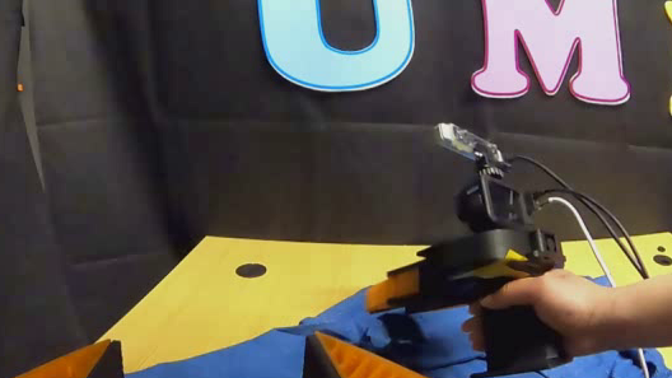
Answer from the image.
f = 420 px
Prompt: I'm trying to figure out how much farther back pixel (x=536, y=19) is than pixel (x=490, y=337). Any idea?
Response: 34.5 cm

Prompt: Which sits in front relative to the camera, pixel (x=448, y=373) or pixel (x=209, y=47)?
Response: pixel (x=448, y=373)

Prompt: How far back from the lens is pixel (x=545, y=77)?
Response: 68.7 cm

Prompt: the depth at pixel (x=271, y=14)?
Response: 70.4 cm

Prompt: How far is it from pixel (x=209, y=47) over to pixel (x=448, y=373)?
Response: 75.3 cm

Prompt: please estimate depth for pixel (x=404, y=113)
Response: 75.8 cm

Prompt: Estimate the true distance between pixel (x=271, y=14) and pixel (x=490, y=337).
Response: 69.3 cm

